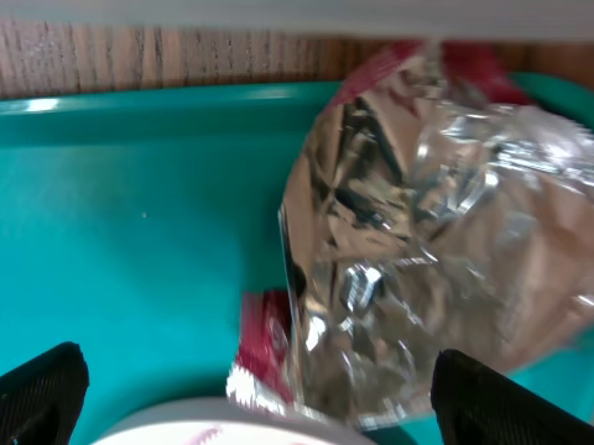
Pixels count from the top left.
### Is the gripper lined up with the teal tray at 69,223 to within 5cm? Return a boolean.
False

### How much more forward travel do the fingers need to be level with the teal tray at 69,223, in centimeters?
5.9cm

